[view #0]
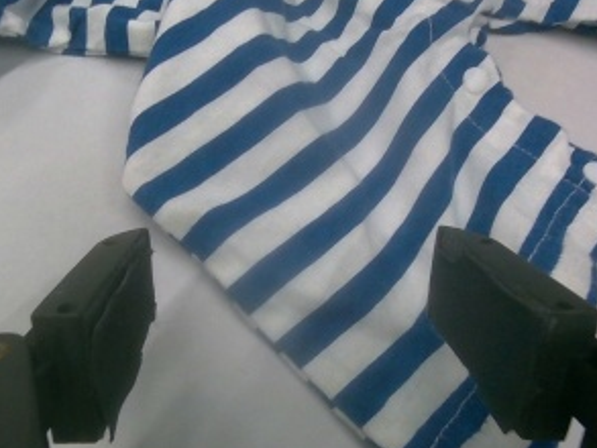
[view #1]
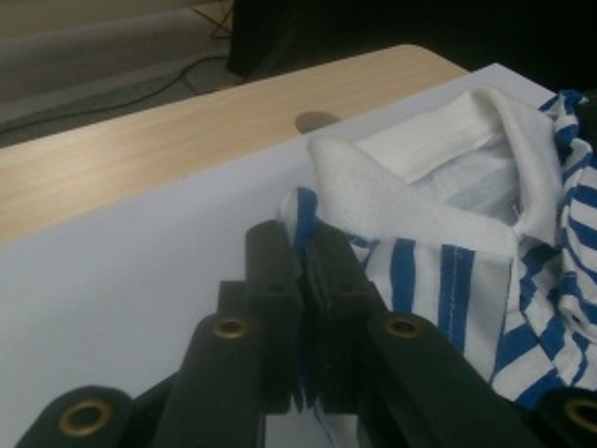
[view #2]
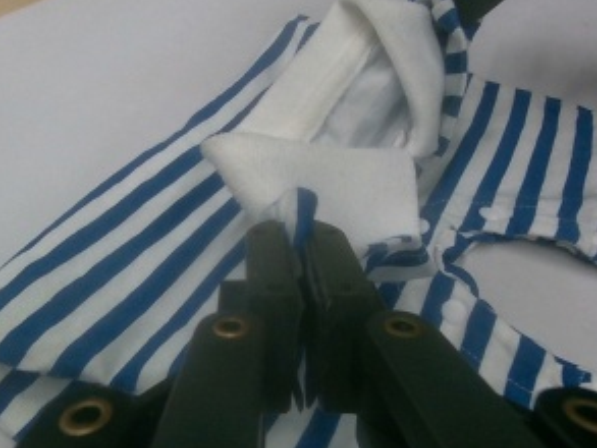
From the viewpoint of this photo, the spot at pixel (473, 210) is 0.221 m away.
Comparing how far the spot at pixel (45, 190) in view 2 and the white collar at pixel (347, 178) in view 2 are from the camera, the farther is the spot at pixel (45, 190) in view 2.
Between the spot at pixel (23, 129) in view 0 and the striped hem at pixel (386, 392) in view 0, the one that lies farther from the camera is the spot at pixel (23, 129) in view 0.
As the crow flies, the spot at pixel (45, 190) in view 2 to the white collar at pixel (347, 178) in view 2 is 0.150 m.
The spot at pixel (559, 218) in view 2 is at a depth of 0.216 m.
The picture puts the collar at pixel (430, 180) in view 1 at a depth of 0.192 m.
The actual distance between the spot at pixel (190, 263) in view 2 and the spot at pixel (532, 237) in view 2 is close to 0.154 m.
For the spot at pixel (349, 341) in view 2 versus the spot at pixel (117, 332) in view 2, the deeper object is the spot at pixel (117, 332) in view 2.
